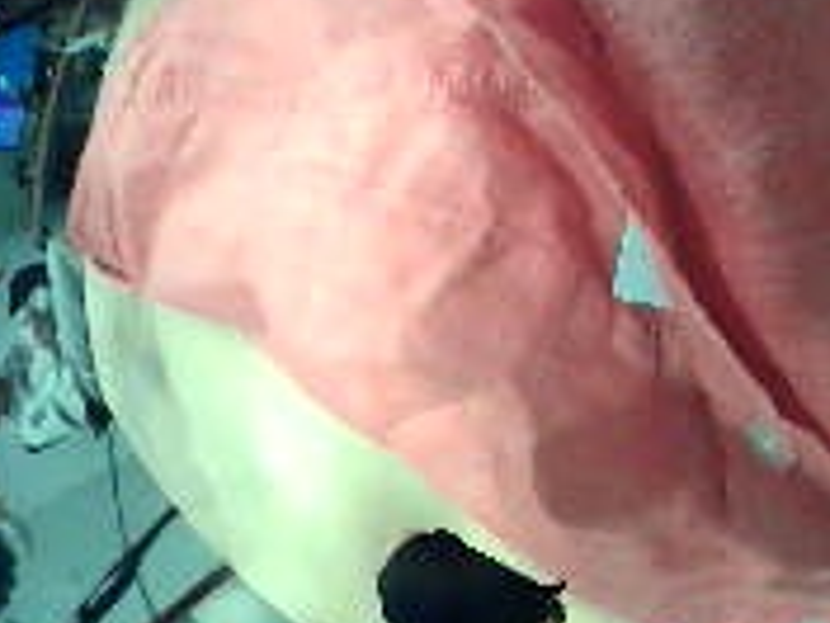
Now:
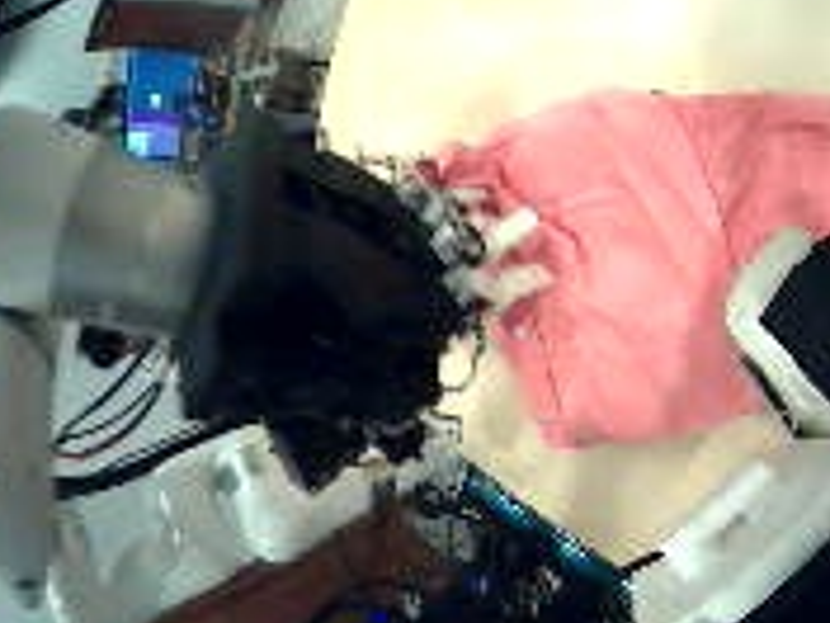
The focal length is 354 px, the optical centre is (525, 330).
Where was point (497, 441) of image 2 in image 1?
out of view
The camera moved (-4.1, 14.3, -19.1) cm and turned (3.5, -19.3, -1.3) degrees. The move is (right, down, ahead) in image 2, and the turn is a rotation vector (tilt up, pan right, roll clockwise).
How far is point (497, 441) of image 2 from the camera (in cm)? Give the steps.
Same point in image 1: out of view, so can't triangulate
Depth by eye ≈ 42.3 cm
